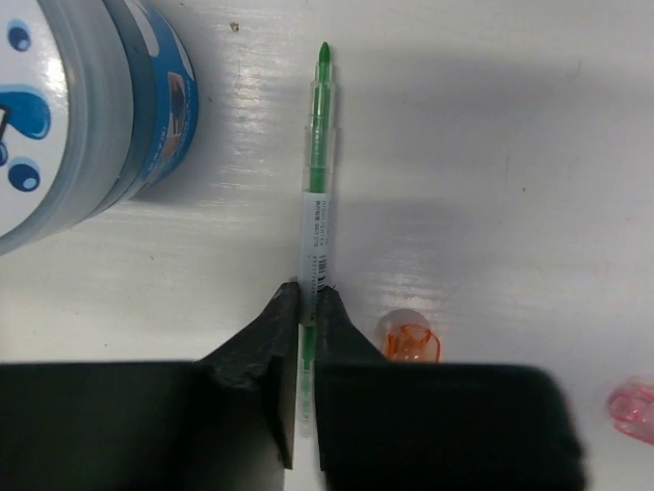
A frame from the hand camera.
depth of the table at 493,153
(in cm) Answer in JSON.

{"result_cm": 14}

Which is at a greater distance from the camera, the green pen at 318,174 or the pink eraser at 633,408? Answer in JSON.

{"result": "pink eraser"}

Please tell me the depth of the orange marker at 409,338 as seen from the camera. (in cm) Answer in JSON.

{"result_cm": 15}

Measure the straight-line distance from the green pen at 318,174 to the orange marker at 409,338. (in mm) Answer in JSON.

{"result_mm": 67}

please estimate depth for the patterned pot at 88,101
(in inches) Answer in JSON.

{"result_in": 3}

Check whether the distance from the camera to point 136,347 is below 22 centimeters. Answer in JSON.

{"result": true}

